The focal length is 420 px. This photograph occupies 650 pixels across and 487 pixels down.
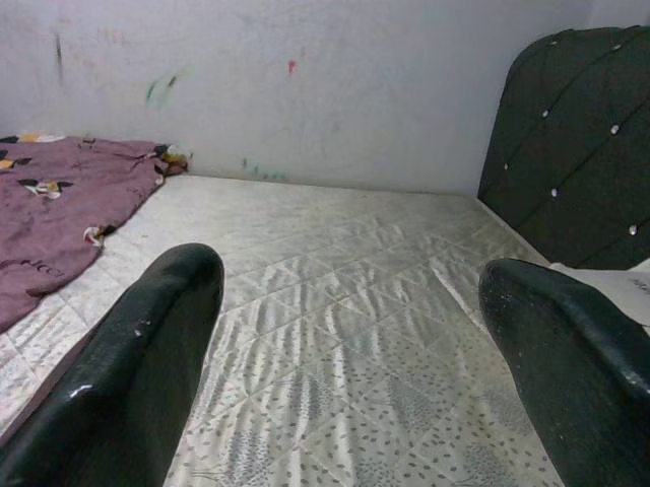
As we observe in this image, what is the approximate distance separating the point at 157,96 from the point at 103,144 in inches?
9.62

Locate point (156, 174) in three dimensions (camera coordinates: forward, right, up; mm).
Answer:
(1329, -558, 223)

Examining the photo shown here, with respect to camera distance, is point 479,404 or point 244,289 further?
point 244,289

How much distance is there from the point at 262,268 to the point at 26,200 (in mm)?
658

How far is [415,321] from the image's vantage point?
78.8 centimetres

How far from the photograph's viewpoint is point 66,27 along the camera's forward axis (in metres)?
1.26

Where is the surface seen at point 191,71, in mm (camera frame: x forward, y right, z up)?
(1328, -447, 555)

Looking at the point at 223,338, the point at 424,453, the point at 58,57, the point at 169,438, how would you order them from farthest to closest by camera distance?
the point at 58,57 > the point at 223,338 > the point at 424,453 > the point at 169,438

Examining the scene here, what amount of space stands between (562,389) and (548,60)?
1319 millimetres

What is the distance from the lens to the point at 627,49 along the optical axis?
0.90 m

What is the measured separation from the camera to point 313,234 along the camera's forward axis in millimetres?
1089

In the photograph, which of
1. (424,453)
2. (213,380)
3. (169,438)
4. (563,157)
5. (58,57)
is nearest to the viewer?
(169,438)

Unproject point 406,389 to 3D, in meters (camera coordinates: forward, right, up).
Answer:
(0.622, 0.117, -0.222)

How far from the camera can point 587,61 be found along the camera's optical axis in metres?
0.99

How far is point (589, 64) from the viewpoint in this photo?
0.98 meters

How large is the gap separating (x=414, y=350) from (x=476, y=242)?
53.9 cm

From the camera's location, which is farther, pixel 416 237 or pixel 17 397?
pixel 416 237

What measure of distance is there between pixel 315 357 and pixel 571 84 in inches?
36.43

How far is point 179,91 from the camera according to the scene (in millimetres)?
1350

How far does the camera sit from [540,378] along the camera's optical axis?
0.256 ft

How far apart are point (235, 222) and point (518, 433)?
32.09 inches

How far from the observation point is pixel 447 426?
1.858 feet

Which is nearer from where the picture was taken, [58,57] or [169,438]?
[169,438]
